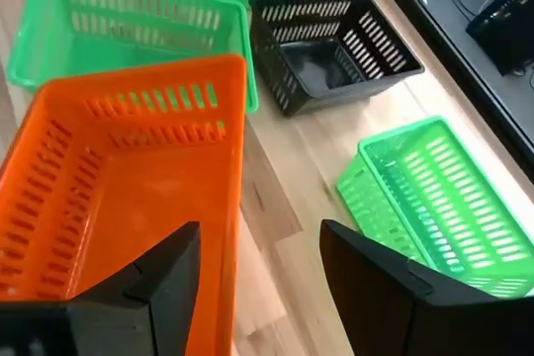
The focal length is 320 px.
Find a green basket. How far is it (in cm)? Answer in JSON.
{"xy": [83, 36], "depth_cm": 26.4}
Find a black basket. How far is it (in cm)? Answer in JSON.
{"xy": [333, 54], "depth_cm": 36.3}
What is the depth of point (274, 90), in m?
0.305
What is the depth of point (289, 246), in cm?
24.6
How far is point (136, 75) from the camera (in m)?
0.168
